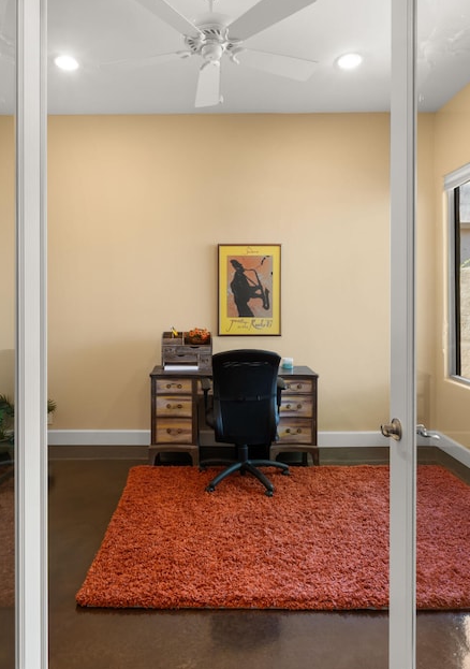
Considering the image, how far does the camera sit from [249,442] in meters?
3.49

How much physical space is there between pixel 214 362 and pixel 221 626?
162 centimetres

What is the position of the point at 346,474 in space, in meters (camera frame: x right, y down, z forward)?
(0.82, 1.04, 3.93)

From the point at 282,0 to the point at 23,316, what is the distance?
5.90 ft

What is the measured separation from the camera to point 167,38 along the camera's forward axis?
10.4ft

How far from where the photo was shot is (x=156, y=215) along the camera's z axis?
463cm

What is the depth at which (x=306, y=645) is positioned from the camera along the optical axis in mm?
1994

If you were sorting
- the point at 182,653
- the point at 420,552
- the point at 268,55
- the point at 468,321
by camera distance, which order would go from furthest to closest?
the point at 268,55 > the point at 182,653 > the point at 420,552 > the point at 468,321

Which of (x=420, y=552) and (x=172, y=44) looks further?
(x=172, y=44)

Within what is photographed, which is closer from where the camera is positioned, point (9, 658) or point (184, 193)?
point (9, 658)

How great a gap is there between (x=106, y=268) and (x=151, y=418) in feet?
4.83

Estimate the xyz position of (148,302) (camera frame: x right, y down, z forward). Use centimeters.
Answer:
(-79, -30, 467)

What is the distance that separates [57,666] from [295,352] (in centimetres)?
327

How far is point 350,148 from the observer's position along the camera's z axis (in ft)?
15.2

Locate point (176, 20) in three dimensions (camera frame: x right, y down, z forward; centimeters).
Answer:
(-28, -149, 241)

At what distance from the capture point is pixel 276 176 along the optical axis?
4643 millimetres

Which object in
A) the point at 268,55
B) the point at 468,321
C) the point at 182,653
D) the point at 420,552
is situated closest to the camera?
the point at 468,321

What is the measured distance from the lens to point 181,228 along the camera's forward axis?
15.2ft

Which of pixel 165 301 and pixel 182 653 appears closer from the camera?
pixel 182 653

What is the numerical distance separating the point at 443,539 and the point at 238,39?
2.48 metres

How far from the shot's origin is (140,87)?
12.9 ft

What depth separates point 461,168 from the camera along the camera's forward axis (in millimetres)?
1179

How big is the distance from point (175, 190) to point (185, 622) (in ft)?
11.6
